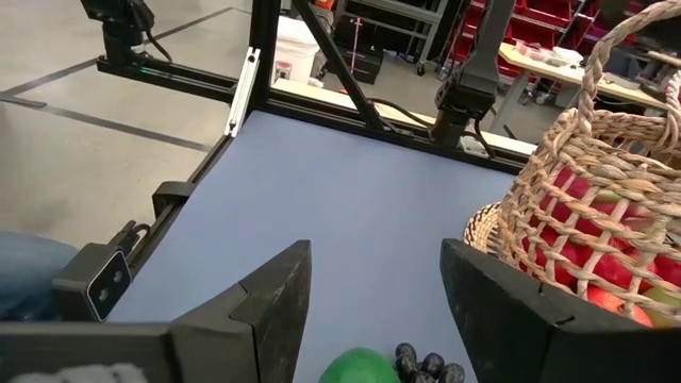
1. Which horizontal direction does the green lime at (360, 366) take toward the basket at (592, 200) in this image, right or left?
right
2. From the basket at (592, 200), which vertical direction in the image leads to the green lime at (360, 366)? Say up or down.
down
